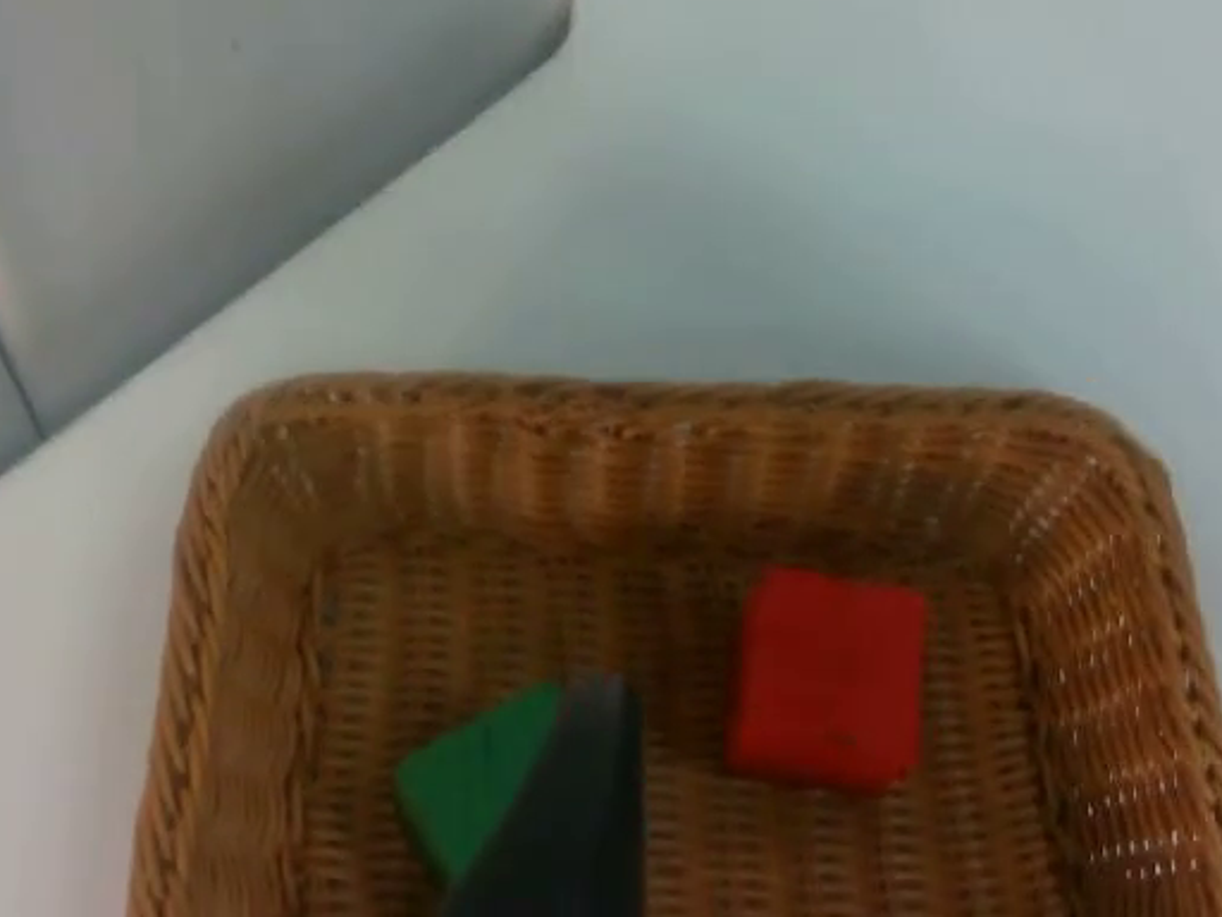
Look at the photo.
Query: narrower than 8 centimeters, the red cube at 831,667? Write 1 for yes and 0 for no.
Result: 1
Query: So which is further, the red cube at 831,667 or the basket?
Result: The basket, by depth.
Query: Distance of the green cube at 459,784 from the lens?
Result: It's roughly 38.9 centimeters from the lens.
